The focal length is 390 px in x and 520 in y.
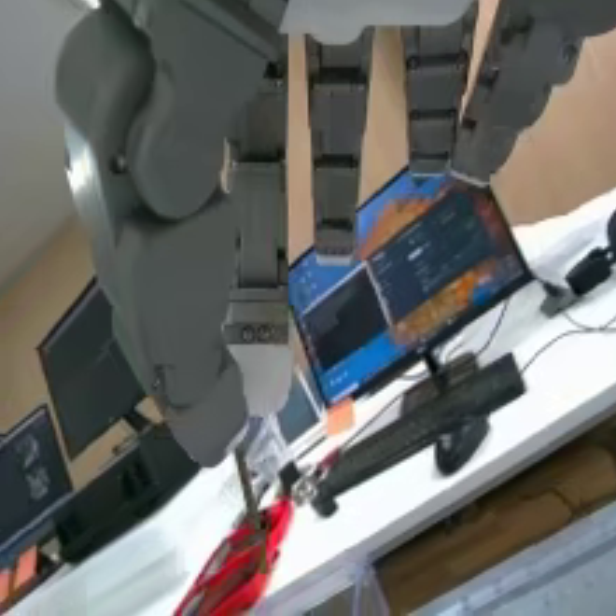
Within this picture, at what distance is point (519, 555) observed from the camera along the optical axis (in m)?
0.272

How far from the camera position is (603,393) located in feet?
1.644

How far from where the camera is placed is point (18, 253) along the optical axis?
331.9cm

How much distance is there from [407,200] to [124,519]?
0.962 m

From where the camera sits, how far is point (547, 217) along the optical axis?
2173mm

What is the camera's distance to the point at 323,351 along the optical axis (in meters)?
1.018

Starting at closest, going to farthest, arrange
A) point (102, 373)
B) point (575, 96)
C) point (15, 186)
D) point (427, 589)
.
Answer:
point (102, 373), point (427, 589), point (575, 96), point (15, 186)

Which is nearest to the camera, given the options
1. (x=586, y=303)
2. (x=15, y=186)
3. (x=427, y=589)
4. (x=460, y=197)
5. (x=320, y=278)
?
(x=586, y=303)

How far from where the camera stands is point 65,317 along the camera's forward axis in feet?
4.157

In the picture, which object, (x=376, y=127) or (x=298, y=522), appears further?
(x=376, y=127)

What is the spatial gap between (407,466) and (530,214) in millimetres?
1974

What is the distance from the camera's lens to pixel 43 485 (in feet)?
4.472

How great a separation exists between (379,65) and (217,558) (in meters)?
2.478

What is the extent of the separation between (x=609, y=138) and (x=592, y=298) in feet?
6.162

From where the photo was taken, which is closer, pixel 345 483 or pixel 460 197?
pixel 345 483

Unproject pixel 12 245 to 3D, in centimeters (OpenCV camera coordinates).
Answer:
(-253.1, -40.7, 330.3)

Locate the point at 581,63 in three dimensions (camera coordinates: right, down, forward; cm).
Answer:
(156.9, -106.2, 215.1)

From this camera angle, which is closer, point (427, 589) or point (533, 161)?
point (427, 589)

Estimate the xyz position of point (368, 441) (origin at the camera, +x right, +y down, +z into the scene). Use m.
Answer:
(0.140, 0.233, 0.891)

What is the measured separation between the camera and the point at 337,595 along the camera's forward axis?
0.901ft

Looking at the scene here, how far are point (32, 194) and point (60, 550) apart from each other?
2926 mm

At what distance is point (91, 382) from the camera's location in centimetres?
122.2

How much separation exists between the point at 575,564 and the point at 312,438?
108.8 cm
